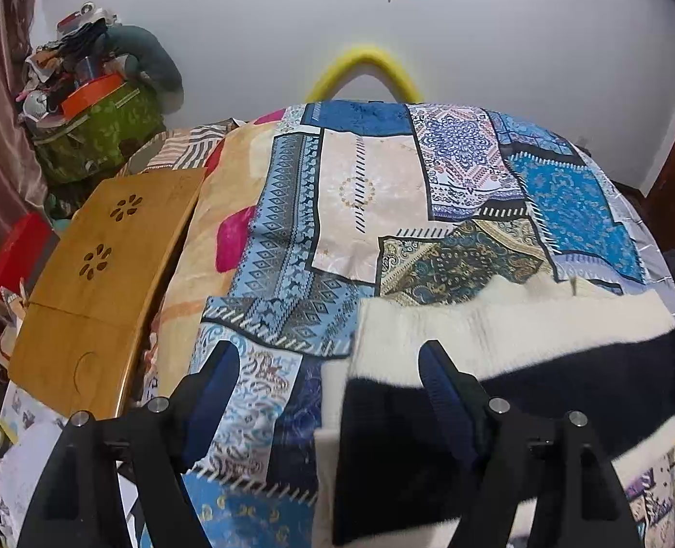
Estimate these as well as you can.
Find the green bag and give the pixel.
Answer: x=95, y=126
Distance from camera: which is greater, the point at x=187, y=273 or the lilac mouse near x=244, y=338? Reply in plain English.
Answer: I can't see the lilac mouse here.
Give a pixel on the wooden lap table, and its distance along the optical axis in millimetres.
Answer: x=101, y=275, 375 mm
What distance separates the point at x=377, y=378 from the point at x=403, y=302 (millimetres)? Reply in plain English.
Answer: My estimate is 139 mm.
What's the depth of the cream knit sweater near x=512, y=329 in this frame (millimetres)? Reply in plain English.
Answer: About 215 mm from the camera.
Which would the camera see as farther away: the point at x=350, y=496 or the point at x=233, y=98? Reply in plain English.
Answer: The point at x=233, y=98 sits farther back.
